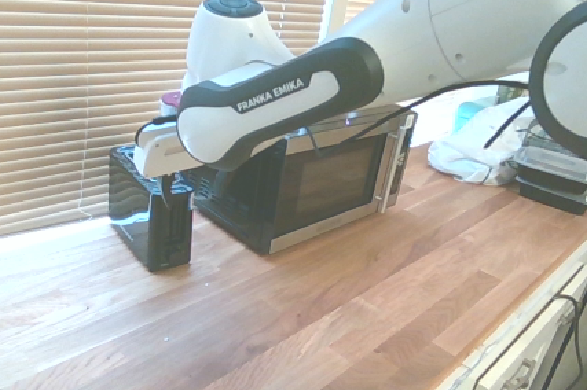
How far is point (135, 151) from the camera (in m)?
0.74
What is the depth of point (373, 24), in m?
0.46
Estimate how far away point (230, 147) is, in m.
0.56
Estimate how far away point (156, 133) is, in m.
0.71
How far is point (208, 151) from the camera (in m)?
0.57
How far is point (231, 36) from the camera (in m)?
0.62
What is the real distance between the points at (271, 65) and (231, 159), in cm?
12.5
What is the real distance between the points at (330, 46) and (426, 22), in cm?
8.0
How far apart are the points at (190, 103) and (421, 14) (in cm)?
24.8
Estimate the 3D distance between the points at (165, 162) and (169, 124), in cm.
5.8
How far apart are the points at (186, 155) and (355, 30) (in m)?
0.37
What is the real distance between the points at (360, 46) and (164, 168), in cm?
38.5
